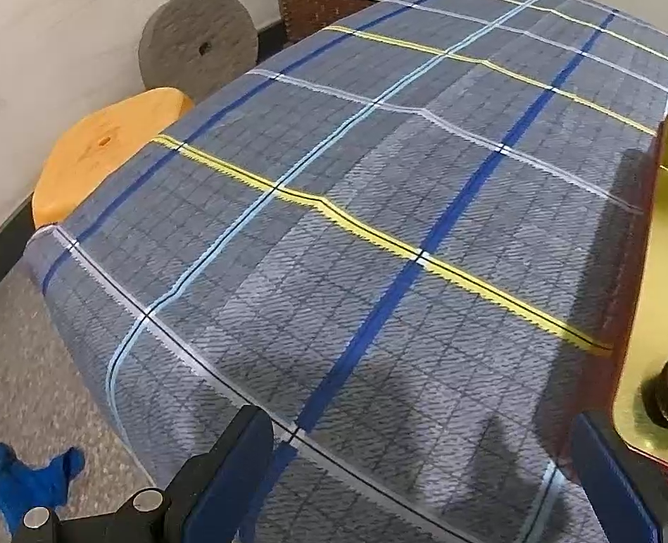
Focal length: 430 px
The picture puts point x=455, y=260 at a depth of 21.5 cm.
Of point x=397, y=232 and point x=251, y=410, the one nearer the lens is point x=251, y=410.
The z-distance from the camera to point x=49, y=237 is 27.2 cm.
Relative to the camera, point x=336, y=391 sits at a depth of 18.2 cm.
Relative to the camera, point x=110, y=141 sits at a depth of 64.4 cm.
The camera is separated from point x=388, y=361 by 18.8 cm.
